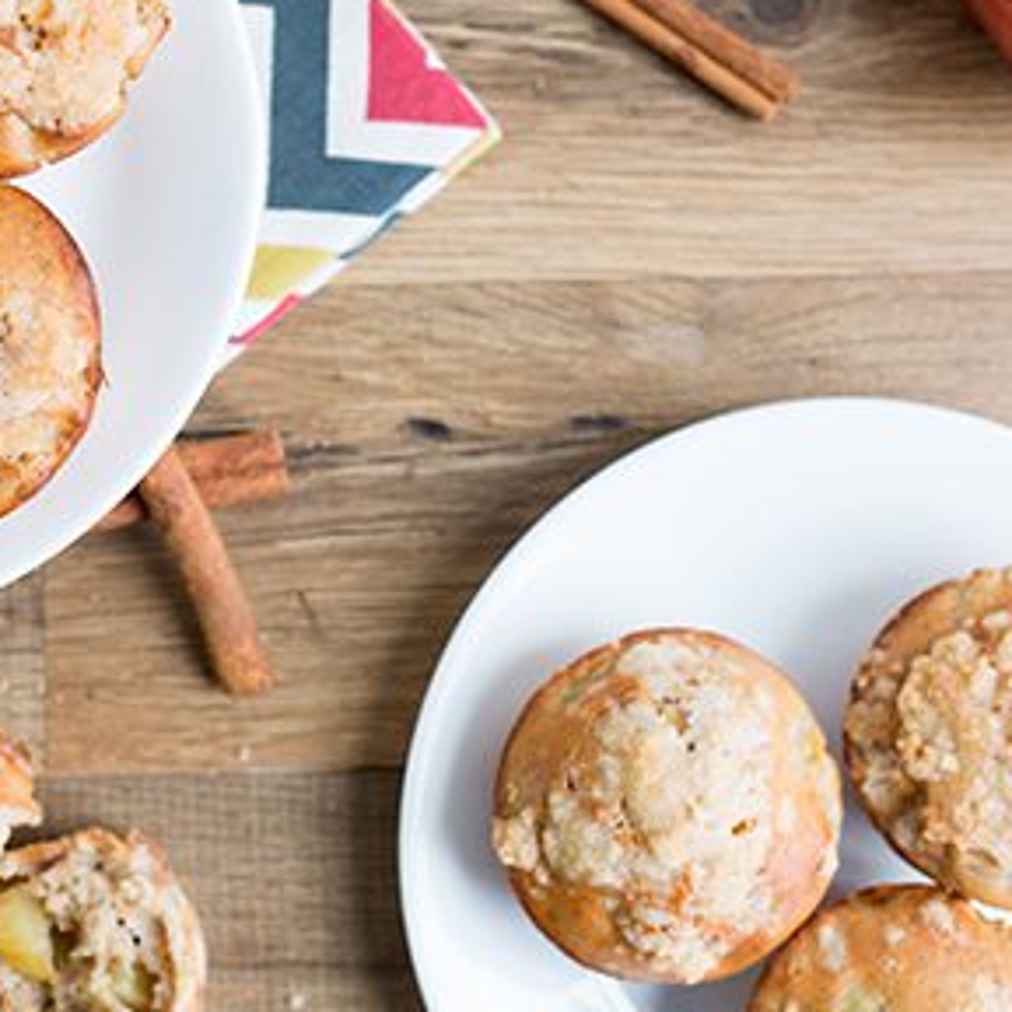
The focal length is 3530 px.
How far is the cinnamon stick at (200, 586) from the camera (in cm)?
75.5
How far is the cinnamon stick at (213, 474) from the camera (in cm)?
75.8
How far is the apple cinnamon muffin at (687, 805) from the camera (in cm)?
70.9
